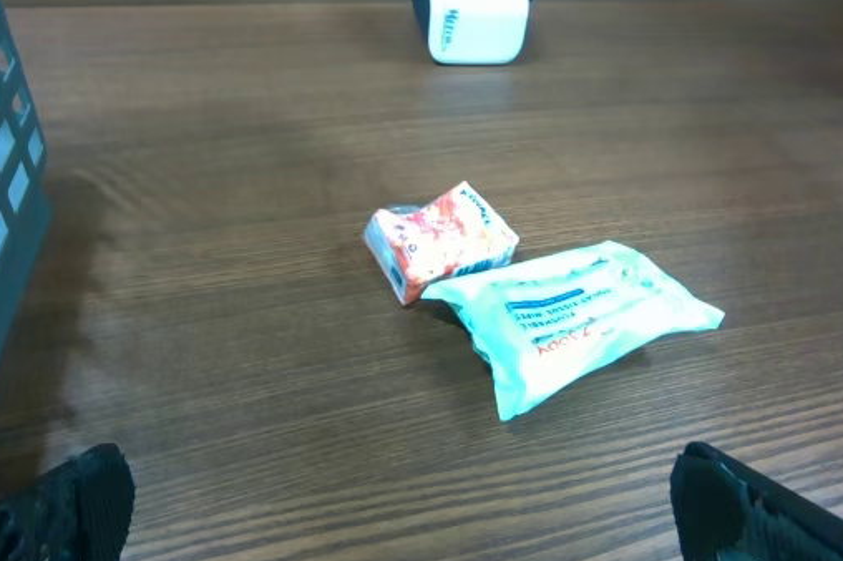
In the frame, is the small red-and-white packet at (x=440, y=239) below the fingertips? No.
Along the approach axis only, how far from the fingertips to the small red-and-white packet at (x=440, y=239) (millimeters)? ~197 millimeters.
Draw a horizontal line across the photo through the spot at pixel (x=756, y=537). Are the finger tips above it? Yes.
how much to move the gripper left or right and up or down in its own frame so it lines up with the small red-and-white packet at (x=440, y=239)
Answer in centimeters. Right by 1.8 centimeters, down by 3.4 centimeters.
